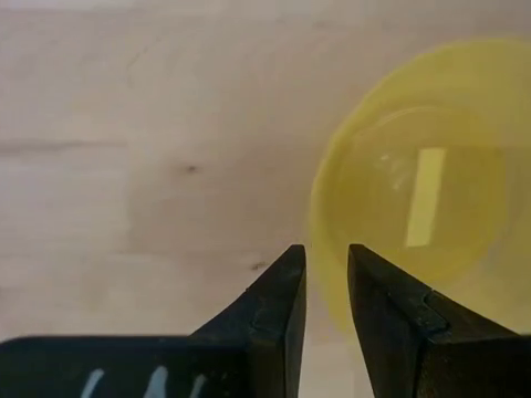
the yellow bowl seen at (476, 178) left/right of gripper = Right
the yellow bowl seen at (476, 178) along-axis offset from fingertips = 0.059 m
